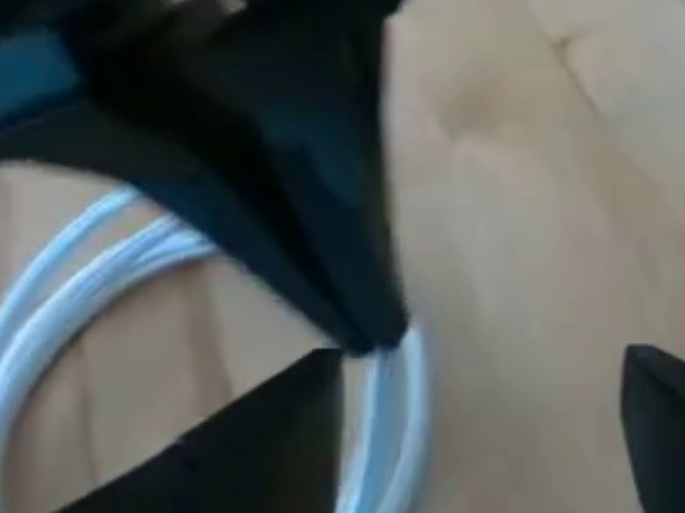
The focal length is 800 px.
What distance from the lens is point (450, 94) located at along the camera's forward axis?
9.91 inches

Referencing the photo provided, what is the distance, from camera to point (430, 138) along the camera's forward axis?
0.805 feet

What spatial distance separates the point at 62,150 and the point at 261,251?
3.7cm

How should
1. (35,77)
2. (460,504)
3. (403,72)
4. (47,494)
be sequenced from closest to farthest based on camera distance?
(35,77) → (460,504) → (47,494) → (403,72)

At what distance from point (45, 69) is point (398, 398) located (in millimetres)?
121

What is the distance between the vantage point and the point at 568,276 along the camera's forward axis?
8.14 inches

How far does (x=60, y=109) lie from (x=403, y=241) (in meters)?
0.126

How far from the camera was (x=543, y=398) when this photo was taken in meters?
0.192

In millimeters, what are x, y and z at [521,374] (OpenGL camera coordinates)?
(45, -30, -197)

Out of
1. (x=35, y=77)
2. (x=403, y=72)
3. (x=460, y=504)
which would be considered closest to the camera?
(x=35, y=77)

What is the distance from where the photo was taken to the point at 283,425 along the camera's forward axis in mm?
80

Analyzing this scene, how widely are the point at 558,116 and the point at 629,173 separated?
0.030 metres

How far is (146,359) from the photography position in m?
0.237

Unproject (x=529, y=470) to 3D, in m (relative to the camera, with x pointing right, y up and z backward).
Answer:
(0.044, -0.050, -0.185)

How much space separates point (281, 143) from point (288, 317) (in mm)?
105

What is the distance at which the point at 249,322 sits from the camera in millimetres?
232

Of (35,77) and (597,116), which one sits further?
(597,116)

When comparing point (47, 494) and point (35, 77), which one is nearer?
point (35, 77)

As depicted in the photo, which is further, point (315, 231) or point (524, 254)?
point (524, 254)

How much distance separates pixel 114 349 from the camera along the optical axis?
0.796 feet

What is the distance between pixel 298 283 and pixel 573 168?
0.110m

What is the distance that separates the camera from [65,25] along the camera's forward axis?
0.111 meters

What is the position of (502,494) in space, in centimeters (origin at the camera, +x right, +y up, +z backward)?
(3.8, -5.6, -18.4)
